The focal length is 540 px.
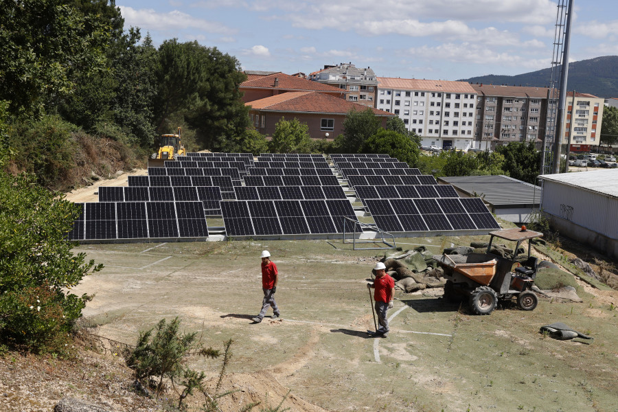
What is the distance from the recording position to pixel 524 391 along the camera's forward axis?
396 inches

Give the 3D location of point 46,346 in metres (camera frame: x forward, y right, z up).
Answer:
(8.56, -4.17, -2.23)

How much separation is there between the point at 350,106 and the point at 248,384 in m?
70.5

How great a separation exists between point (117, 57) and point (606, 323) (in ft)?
170

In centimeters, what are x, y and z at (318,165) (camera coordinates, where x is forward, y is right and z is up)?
(4353, 75, 324)

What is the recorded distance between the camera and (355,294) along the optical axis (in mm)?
16516

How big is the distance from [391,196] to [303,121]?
153ft

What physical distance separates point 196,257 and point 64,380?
13.2 metres

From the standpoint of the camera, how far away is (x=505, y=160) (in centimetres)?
5684

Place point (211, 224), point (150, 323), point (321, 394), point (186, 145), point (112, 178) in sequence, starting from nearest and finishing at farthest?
point (321, 394), point (150, 323), point (211, 224), point (112, 178), point (186, 145)

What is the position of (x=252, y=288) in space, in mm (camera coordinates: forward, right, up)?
(16891, -1775, -2571)

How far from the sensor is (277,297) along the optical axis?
52.2ft

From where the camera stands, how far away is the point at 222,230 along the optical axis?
24.3 meters

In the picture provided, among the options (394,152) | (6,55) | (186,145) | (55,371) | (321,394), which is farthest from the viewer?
(186,145)

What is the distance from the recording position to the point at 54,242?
9406 mm

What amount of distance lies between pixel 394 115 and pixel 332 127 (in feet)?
34.3

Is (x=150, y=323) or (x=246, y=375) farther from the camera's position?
(x=150, y=323)

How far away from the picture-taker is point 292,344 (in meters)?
11.8

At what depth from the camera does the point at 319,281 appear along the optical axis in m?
18.2

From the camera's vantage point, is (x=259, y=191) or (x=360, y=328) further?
(x=259, y=191)

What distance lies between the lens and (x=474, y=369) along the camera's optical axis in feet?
36.0

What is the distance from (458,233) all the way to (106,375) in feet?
67.4

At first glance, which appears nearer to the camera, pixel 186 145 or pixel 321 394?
pixel 321 394
